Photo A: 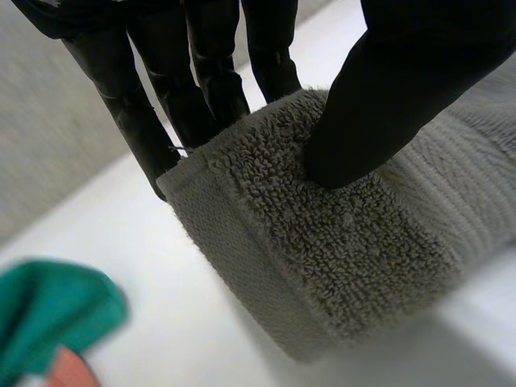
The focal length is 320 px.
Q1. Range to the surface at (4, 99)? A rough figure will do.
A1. roughly 0.53 m

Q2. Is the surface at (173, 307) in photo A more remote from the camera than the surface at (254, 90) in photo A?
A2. no

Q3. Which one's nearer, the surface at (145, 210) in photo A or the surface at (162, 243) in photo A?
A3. the surface at (162, 243) in photo A

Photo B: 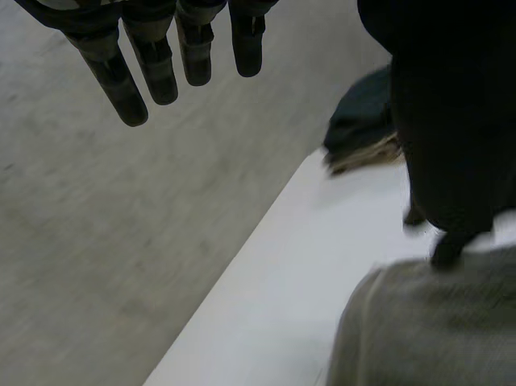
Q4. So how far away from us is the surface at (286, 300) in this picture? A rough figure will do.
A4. roughly 0.45 m

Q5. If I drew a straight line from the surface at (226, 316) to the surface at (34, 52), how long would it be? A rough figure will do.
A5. roughly 0.60 m

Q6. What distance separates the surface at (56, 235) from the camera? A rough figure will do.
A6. roughly 0.54 m

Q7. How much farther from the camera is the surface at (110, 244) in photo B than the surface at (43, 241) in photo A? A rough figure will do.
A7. 0.09 m

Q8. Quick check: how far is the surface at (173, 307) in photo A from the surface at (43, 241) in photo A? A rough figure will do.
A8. roughly 0.38 m

